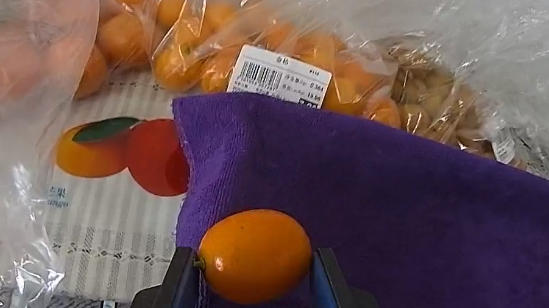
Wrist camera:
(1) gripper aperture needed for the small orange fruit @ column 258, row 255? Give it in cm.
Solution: roughly 3.4 centimeters
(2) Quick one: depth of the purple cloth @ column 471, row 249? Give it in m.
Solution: roughly 0.202 meters
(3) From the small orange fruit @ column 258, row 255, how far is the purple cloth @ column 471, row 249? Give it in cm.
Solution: roughly 16.8 centimeters
